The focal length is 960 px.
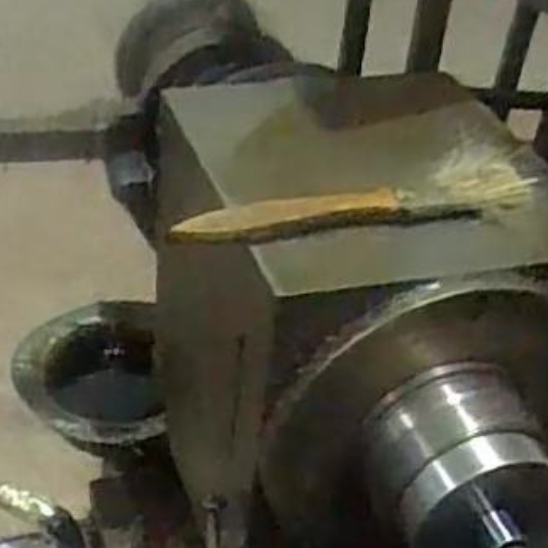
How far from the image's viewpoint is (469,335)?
387 mm

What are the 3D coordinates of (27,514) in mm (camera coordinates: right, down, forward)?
(-178, 173, 667)

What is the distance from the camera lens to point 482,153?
16.79 inches

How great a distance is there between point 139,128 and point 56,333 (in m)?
0.202

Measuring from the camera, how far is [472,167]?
0.420 metres

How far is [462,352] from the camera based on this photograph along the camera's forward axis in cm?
39.2

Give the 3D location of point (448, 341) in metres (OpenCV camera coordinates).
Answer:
(0.069, 0.028, 0.386)

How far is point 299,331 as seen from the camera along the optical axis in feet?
1.190

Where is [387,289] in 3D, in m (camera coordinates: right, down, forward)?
(0.043, 0.006, 0.369)

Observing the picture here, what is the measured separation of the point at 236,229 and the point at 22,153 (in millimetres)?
295

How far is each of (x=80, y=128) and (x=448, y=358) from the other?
0.340 meters

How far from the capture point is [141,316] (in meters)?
0.772

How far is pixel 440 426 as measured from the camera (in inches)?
14.63

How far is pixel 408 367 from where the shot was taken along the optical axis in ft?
1.263

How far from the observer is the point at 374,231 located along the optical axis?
38.8 centimetres

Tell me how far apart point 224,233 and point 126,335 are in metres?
0.422

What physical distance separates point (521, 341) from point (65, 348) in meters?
0.468

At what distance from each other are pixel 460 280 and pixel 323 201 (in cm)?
6.3
